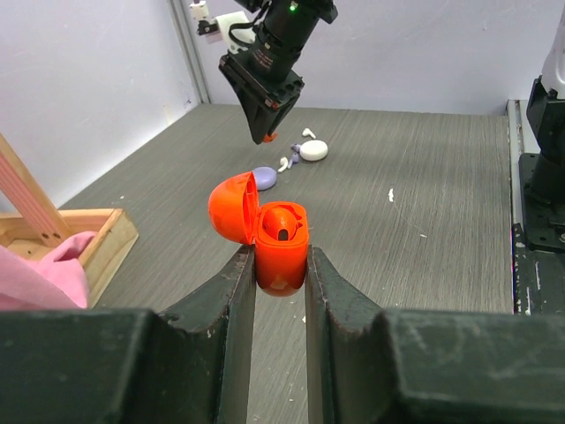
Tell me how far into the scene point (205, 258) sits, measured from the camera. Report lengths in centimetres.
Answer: Somewhere near 46.0 cm.
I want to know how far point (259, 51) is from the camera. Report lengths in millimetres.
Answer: Point (259, 51) sits about 413 mm away.
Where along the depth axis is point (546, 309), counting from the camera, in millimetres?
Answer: Somewhere near 332 mm.
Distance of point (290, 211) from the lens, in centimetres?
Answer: Approximately 14.7 cm.
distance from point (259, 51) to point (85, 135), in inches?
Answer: ~17.8 in
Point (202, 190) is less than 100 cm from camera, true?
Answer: yes
